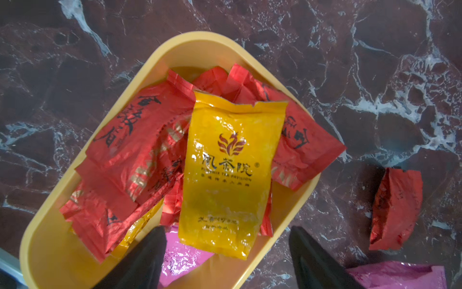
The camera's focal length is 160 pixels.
Q: The loose pink sachet at (400, 275): how far in front of the fingers, along the direction the hand points?
A: 4.8 centimetres.
Q: How much must you move, and which ways, to put your fingers on the orange sachet at (224, 174)?
A: Left by 0.2 centimetres, up by 2.8 centimetres and forward by 1.6 centimetres.
Q: Is the loose pink sachet at (400, 275) located at the right of the gripper, in this picture?
A: Yes.
Q: How far is the loose red sachet at (395, 210) from my fingertips?
A: 22.7 centimetres.
